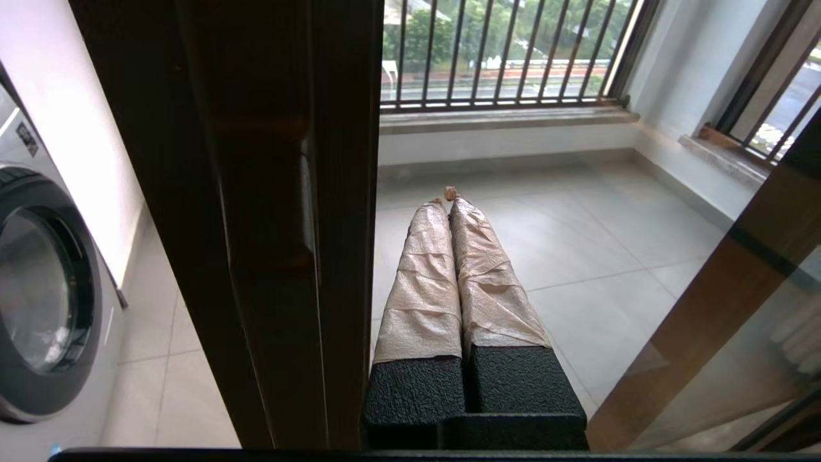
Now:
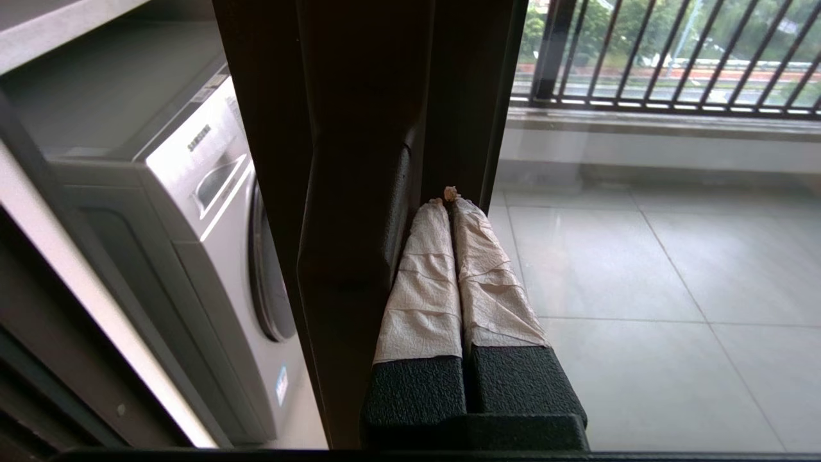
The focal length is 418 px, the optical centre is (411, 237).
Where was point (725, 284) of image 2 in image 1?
[534, 255]
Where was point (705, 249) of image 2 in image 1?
[516, 226]
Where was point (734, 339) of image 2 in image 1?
[543, 302]
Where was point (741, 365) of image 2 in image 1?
[548, 323]
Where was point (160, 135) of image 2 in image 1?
out of view
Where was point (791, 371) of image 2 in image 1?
[585, 319]
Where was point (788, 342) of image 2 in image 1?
[583, 295]
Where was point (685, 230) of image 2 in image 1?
[499, 212]
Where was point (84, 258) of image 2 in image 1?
out of view
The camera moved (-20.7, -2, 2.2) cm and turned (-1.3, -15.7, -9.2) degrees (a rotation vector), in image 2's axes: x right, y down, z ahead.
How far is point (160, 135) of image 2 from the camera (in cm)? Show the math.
Same point in image 1: out of view, so can't triangulate
Estimated depth: about 52.1 cm
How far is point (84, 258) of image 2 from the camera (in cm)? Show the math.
Same point in image 1: out of view, so can't triangulate
Estimated depth: about 34.8 cm
